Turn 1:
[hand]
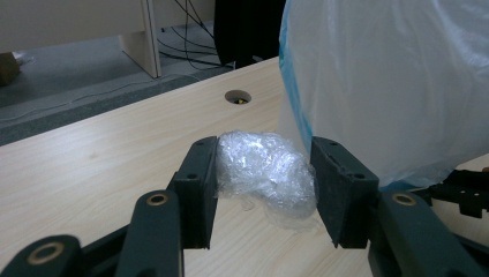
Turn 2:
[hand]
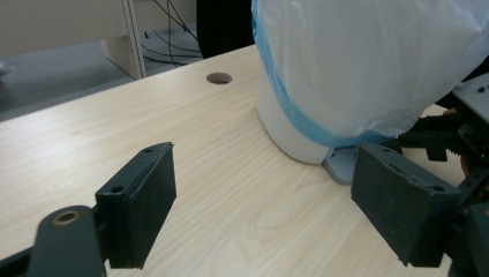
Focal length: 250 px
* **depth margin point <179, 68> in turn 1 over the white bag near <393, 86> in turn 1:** 156.3 cm
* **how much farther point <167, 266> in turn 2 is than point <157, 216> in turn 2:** 13.0 cm
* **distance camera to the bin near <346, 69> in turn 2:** 22.9 cm
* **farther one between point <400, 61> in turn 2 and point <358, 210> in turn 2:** point <358, 210> in turn 2
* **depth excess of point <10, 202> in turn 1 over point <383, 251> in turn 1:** 19.6 cm
